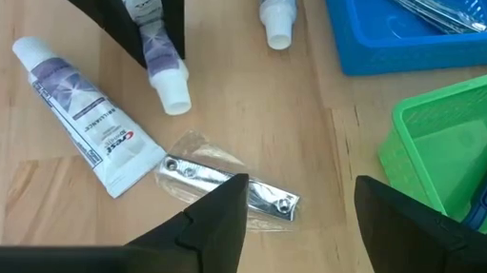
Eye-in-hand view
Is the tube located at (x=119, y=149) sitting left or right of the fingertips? left
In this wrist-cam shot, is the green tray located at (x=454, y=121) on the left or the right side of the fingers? right
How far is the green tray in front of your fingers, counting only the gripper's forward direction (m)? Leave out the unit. 0.087
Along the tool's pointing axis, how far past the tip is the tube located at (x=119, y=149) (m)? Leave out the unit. 0.062
